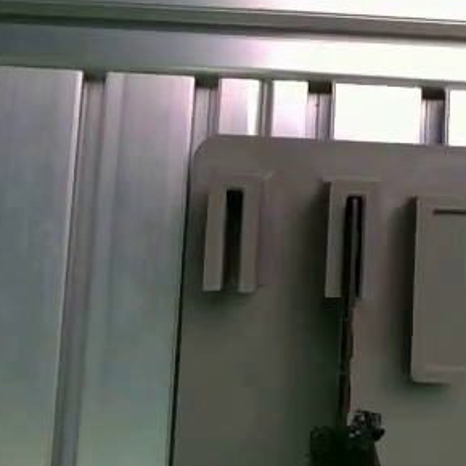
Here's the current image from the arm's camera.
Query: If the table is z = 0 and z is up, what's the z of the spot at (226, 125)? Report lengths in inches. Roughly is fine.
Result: 0 inches
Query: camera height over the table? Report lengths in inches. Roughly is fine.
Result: 9 inches
